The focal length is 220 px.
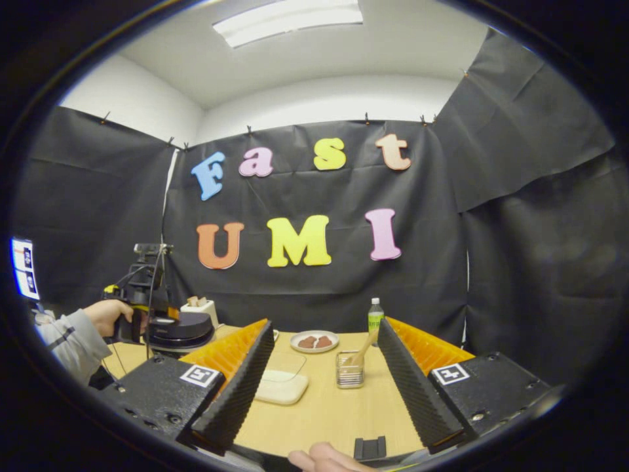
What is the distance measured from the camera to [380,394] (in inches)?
14.12

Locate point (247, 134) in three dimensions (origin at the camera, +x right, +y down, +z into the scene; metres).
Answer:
(-0.473, -0.809, 1.258)

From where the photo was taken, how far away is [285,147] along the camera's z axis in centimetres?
122.1

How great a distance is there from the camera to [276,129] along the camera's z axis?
4.069 ft

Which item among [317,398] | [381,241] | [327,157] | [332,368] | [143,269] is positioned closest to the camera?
[143,269]

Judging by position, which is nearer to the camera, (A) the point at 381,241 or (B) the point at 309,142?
(A) the point at 381,241

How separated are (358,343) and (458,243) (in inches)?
30.66

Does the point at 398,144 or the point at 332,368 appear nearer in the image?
the point at 332,368

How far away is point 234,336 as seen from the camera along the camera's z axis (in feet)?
0.373

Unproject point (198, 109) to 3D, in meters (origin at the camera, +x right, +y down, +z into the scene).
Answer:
(-1.479, -1.810, 1.865)

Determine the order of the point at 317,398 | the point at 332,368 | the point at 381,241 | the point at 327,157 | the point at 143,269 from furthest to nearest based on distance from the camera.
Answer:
the point at 327,157
the point at 381,241
the point at 332,368
the point at 317,398
the point at 143,269

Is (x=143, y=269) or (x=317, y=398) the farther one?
(x=317, y=398)

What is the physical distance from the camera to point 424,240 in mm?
1020

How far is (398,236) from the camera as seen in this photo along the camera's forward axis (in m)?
1.053

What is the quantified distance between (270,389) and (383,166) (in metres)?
1.286

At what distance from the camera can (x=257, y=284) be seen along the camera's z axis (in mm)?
1120

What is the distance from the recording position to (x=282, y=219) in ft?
3.914

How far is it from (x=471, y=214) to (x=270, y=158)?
48.21 inches

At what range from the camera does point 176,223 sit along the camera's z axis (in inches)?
45.75

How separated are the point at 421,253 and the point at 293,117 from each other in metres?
1.673

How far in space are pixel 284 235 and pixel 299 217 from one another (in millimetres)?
144

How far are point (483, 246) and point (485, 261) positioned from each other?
81 mm

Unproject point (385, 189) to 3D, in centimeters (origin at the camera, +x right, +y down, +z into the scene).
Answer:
(40.3, -30.5, 112.5)
